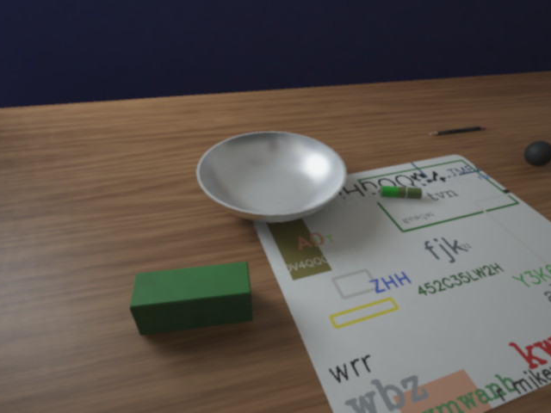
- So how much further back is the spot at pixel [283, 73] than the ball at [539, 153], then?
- Approximately 35.4 cm.
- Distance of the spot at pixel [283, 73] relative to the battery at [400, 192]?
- Approximately 51.8 cm.
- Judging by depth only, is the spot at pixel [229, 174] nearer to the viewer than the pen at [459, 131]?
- Yes.
